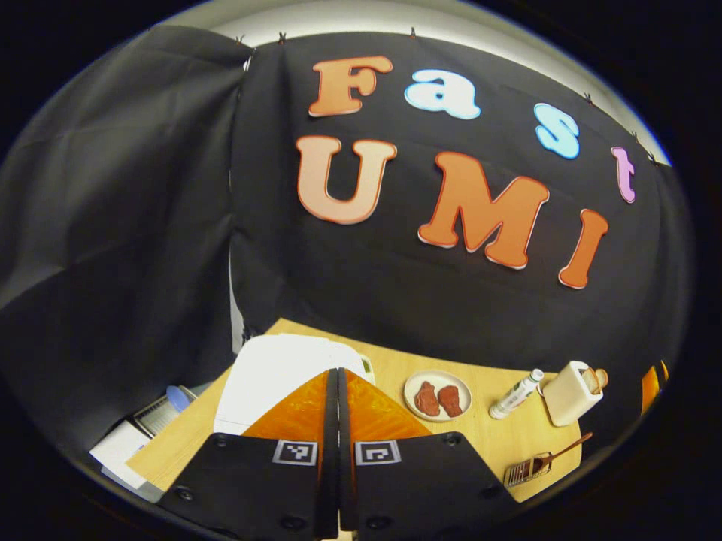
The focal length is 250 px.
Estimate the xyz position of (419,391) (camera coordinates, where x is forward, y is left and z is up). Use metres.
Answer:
(0.559, -0.165, -0.366)

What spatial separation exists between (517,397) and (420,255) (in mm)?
535

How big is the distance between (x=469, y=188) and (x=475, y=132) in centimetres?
20.2

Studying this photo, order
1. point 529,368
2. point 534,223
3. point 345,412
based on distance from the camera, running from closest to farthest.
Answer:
point 345,412 < point 534,223 < point 529,368

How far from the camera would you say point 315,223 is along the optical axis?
779 millimetres

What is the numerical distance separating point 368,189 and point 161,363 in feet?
3.475

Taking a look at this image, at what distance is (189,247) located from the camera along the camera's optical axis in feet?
2.273

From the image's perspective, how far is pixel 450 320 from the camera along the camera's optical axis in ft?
2.449

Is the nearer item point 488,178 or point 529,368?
point 488,178

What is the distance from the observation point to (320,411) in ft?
0.313

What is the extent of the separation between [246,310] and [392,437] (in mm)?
1128

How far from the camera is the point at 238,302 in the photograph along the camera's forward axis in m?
1.027

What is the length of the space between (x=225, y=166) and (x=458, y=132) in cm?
81.8

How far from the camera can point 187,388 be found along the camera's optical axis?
0.830 meters

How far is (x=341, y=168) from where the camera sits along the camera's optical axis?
68.5 cm

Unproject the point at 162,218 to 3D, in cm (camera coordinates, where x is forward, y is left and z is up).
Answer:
(54.2, 60.5, 19.1)

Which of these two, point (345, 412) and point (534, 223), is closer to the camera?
point (345, 412)

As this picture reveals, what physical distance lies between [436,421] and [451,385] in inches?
6.16

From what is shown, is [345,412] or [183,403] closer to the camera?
[345,412]

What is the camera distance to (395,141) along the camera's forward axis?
604 millimetres

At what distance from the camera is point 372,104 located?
574 mm

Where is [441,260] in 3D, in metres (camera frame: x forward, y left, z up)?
(0.691, -0.240, 0.035)

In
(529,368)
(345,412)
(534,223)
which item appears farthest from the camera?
(529,368)
